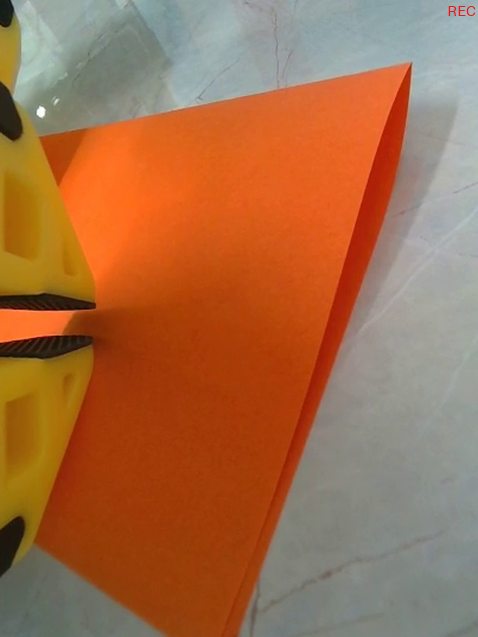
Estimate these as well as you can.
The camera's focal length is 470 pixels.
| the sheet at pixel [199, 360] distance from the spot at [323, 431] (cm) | 2.3 |
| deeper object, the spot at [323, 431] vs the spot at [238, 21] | spot at [238, 21] |
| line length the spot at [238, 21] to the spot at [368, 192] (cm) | 9.9 |
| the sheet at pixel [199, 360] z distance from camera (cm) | 7.5 |
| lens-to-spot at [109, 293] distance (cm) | 9.5 |
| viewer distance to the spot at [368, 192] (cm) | 7.8 |
